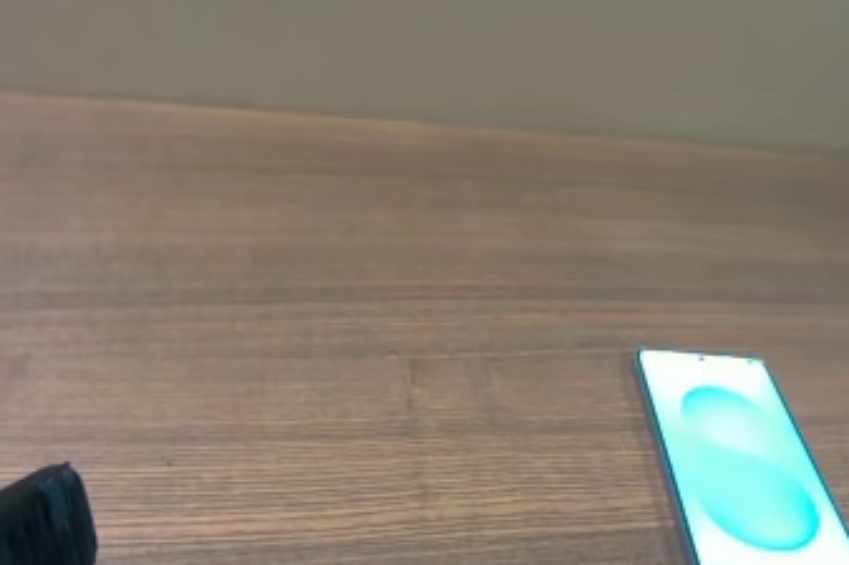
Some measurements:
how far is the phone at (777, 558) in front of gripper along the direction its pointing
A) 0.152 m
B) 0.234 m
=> A
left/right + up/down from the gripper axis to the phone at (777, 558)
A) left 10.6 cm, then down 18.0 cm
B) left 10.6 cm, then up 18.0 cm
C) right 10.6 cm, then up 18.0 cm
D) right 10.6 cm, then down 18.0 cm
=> D
